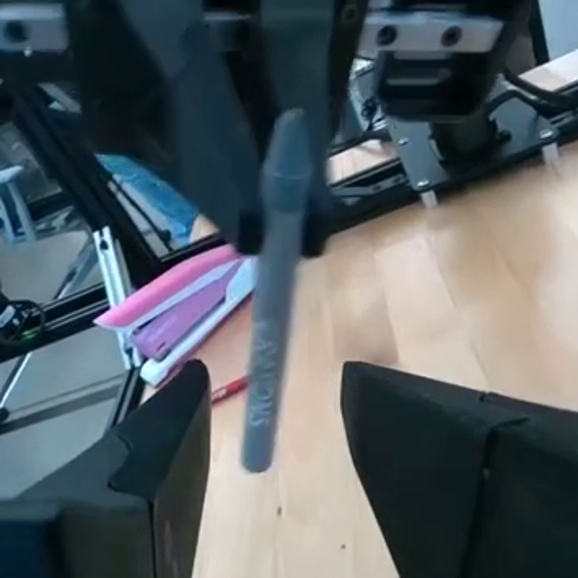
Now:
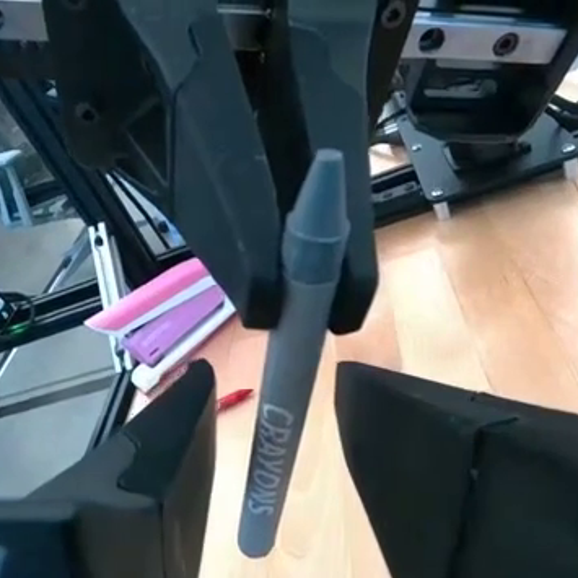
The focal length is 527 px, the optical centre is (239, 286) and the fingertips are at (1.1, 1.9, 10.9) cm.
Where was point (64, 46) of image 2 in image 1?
[80, 52]
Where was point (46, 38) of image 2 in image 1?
[65, 46]
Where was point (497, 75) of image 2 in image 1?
[450, 64]
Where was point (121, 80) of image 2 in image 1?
[128, 78]
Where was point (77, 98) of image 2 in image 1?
[92, 96]
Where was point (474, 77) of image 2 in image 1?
[430, 66]
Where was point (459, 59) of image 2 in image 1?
[412, 51]
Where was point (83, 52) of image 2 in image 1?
[97, 57]
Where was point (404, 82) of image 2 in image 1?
[368, 71]
